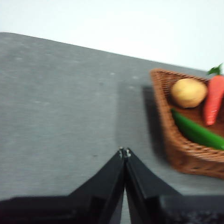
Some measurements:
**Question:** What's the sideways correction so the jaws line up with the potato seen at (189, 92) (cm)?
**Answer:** right 13.3

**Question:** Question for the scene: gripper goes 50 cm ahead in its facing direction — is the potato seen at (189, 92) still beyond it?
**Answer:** no

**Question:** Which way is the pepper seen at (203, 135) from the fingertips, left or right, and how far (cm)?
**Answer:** right 12.9

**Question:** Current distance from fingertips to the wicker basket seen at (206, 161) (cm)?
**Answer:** 18.0

